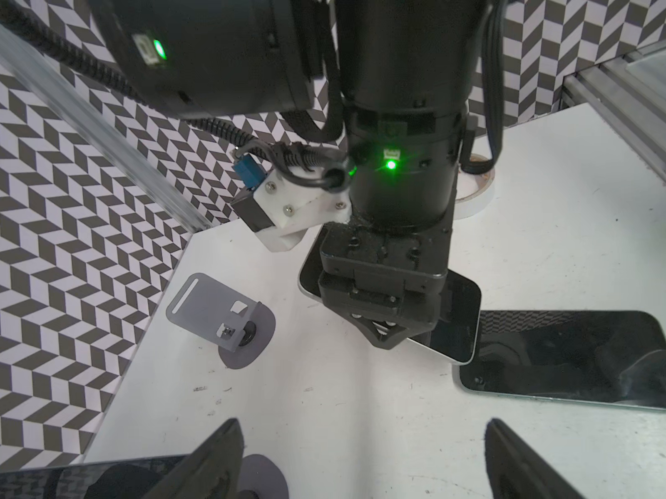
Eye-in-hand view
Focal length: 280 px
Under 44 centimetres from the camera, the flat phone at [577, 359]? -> Yes.
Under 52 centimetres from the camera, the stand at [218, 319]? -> Yes.
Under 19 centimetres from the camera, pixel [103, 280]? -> No.
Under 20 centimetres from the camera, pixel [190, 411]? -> No.
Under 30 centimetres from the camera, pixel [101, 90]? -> No.
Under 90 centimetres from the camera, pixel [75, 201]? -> Yes.
